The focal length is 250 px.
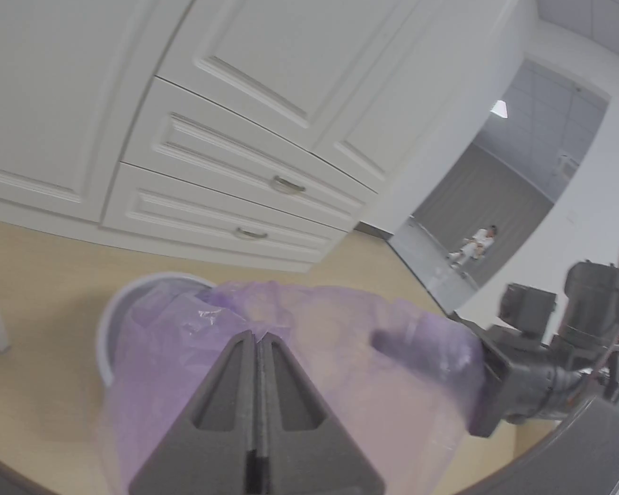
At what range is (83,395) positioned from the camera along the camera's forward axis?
0.913 feet

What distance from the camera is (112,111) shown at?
294 millimetres

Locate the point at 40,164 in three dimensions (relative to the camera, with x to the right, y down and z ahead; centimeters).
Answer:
(-50.5, -14.2, 27.2)

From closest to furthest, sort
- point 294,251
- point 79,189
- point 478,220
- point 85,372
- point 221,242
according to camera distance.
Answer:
point 85,372, point 79,189, point 221,242, point 294,251, point 478,220

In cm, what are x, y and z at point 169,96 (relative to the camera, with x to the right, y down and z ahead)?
(-23.9, -26.4, 33.1)

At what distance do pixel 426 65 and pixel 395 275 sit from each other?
1.568m

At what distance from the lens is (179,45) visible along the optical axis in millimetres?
277

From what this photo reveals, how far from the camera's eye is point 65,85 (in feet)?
0.706

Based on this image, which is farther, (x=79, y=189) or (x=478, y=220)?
(x=478, y=220)

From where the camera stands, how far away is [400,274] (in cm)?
202.2

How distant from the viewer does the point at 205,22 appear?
271 millimetres

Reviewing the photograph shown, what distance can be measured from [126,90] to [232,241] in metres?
0.489

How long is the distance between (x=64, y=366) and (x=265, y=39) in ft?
2.300

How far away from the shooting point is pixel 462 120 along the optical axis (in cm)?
176.3

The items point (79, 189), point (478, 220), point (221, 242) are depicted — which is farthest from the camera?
point (478, 220)

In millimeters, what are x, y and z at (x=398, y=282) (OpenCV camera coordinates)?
(668, 268, 1851)

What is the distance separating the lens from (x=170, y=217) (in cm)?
52.9

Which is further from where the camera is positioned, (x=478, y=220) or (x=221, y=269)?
(x=478, y=220)

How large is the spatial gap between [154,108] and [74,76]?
0.154 m

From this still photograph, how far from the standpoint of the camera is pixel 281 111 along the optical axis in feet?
1.537

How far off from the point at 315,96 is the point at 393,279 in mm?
1586

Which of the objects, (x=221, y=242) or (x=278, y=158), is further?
(x=221, y=242)

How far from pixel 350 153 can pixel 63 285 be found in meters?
0.785
